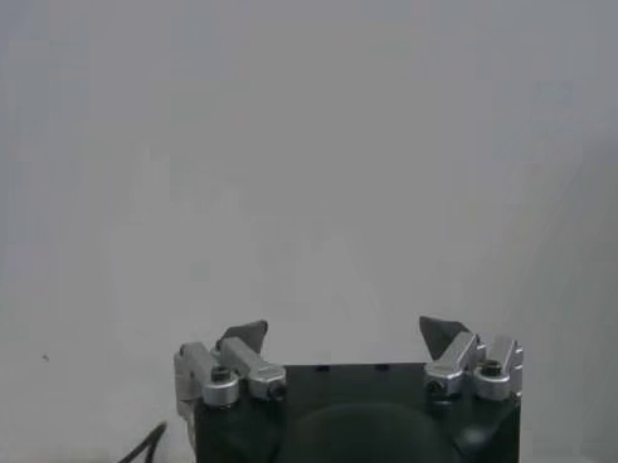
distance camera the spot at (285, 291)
486 millimeters
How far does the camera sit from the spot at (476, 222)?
474 millimeters
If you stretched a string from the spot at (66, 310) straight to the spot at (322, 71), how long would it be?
396 millimeters
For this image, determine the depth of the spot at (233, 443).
125 millimeters
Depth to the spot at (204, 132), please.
461 millimeters
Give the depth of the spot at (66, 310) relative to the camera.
492 millimeters
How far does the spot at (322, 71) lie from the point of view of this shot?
451 millimeters
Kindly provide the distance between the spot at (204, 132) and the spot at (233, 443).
388 millimeters
